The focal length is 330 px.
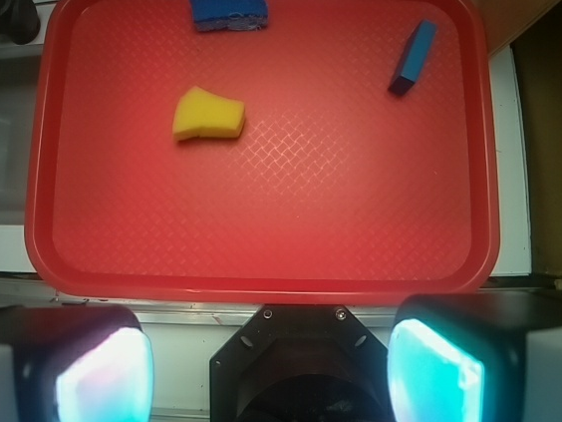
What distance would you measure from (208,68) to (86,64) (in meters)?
0.12

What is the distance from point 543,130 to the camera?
0.961ft

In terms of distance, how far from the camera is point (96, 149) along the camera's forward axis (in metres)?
0.29

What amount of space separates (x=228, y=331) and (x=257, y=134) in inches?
6.94

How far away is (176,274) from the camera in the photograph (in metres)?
0.28

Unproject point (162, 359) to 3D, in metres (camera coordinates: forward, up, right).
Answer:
(0.279, -0.130, -0.103)

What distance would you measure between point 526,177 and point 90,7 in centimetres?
45.9

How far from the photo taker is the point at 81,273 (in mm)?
277

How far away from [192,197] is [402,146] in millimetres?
194

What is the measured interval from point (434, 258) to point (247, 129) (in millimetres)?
202

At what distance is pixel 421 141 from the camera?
0.993 feet

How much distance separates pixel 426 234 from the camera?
0.29 meters

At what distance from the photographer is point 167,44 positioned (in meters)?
0.30

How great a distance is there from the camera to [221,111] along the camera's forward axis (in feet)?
0.89

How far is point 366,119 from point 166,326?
0.26 meters

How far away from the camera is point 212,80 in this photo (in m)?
0.30

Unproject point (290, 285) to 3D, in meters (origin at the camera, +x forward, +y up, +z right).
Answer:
(0.281, -0.063, 0.008)

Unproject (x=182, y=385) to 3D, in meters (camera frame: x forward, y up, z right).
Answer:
(0.278, -0.152, -0.085)
